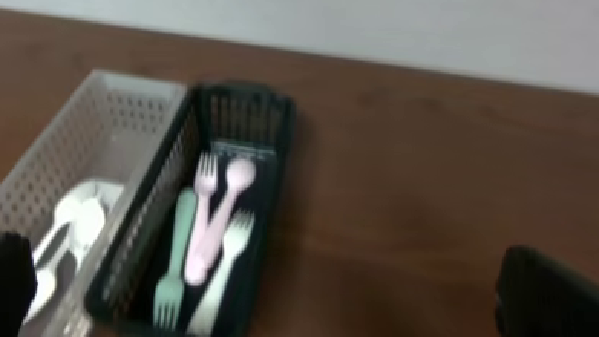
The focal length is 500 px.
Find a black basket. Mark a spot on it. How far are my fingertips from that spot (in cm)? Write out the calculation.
Where the fingertips would meet: at (261, 278), depth ≈ 9.5 cm
Black basket: at (233, 121), depth ≈ 60.8 cm
Forward = object depth - fingertip depth = 60.8 - 9.5 = 51.3 cm
Right of the fingertips ≈ -3.4 cm
Down from the fingertips ≈ -0.3 cm
Distance = √(forward² + right² + down²) = √(51.3² + (-3.4)² + (-0.3)²) = 51.4 cm
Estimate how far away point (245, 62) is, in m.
0.772
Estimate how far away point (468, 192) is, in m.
0.578
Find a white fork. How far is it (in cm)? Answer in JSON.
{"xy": [241, 225], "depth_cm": 52.5}
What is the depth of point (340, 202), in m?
0.566
